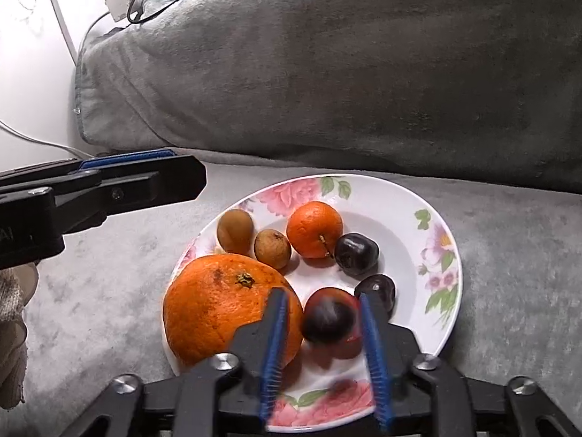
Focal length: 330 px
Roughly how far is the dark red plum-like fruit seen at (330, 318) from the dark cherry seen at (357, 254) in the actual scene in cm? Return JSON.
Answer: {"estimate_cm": 5.6}
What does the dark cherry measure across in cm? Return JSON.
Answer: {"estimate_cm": 2.8}
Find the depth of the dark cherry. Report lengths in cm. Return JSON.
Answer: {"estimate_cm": 19.3}
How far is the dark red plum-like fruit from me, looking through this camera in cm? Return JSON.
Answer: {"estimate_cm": 14.6}
